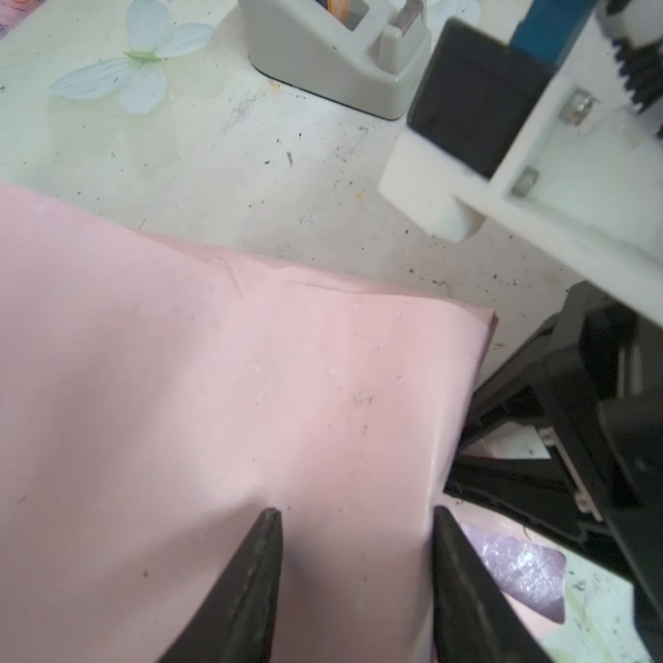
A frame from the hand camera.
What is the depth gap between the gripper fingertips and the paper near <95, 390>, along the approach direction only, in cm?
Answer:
2.8 centimeters
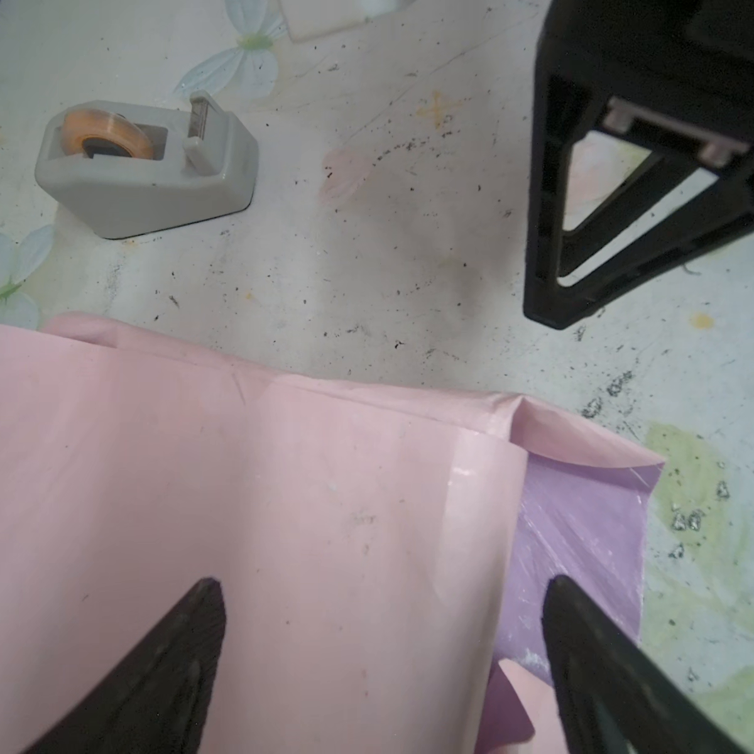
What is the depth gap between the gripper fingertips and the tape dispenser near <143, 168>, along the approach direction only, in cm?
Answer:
20.3 centimeters
